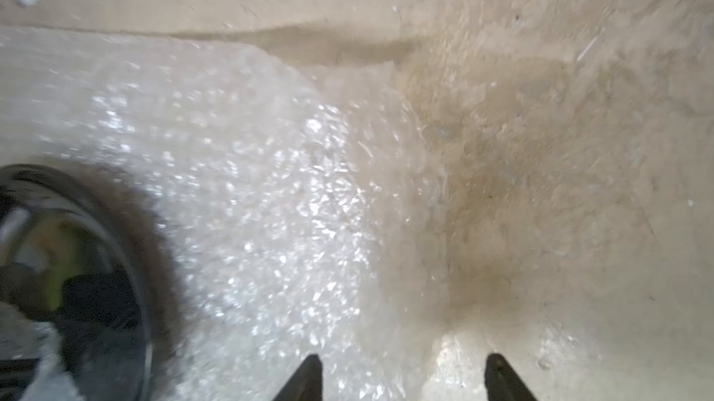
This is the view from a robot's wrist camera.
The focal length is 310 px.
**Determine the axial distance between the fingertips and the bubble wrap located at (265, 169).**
7.4cm

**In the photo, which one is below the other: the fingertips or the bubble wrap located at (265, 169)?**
The fingertips

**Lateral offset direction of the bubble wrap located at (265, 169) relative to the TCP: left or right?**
Left

